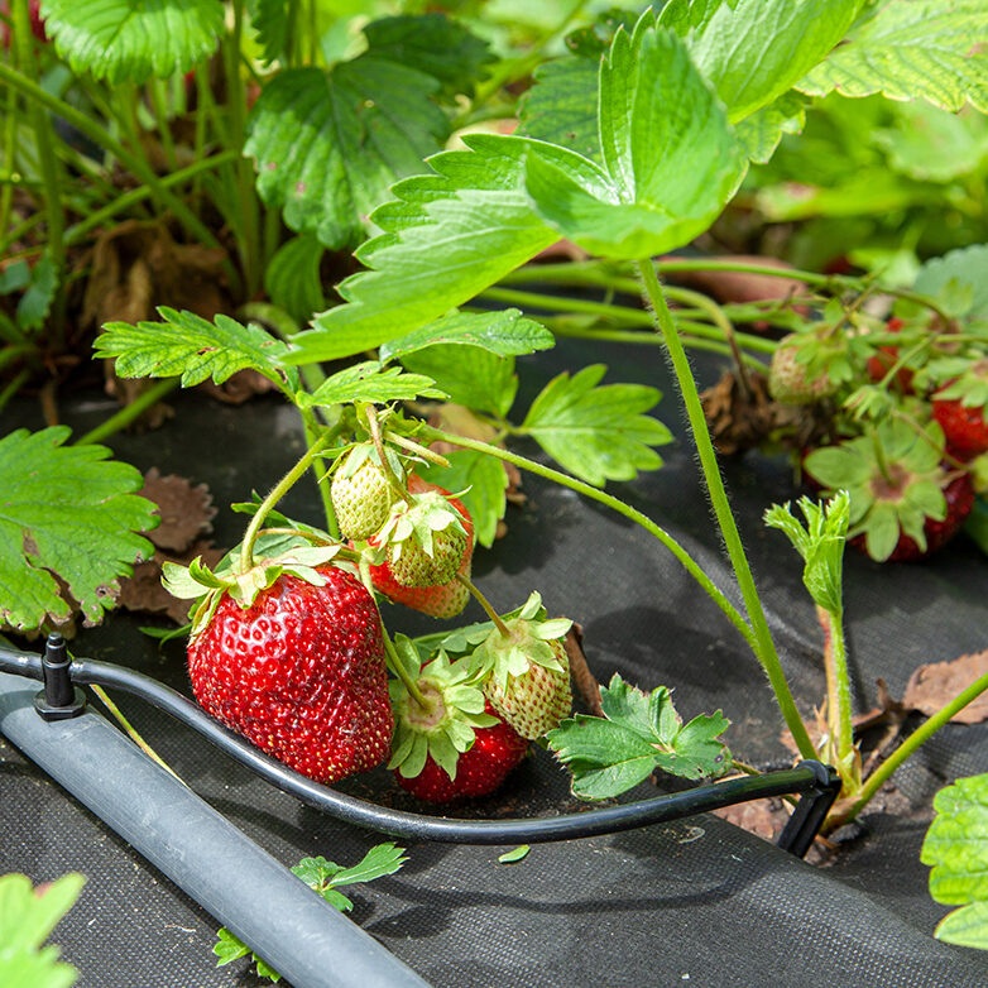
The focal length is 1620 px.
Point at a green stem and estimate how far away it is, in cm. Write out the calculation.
Location: (725, 514)
Edge pixels: (646, 260), (805, 757)
Size in the image = sqrt((805 - 646)^2 + (757 - 260)^2) = 522 px
Actual size ≈ 12.5 cm
Depth = focal length * actual size / size in the image = 1620 * 12.5 / 522 = 38.8 cm
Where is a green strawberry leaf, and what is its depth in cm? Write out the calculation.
Location: (435, 248)
Edge pixels: (293, 361), (526, 149)
Size in the image = sqrt((526 - 293)^2 + (361 - 149)^2) = 315 px
Actual size ≈ 6.4 cm
Depth = focal length * actual size / size in the image = 1620 * 6.4 / 315 = 32.9 cm
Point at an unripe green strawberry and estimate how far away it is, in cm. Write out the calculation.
Location: (527, 671)
Edge pixels: (532, 594), (532, 739)
Size in the image = 739 - 594 = 145 px
Actual size ≈ 3.6 cm
Depth = focal length * actual size / size in the image = 1620 * 3.6 / 145 = 40.2 cm
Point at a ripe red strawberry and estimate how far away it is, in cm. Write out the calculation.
Location: (300, 672)
Edge pixels: (219, 591), (383, 756)
Size in the image = sqrt((383 - 219)^2 + (756 - 591)^2) = 233 px
Actual size ≈ 5.5 cm
Depth = focal length * actual size / size in the image = 1620 * 5.5 / 233 = 38.2 cm
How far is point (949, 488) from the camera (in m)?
0.553
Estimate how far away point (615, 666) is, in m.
0.478
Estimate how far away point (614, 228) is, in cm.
31.1
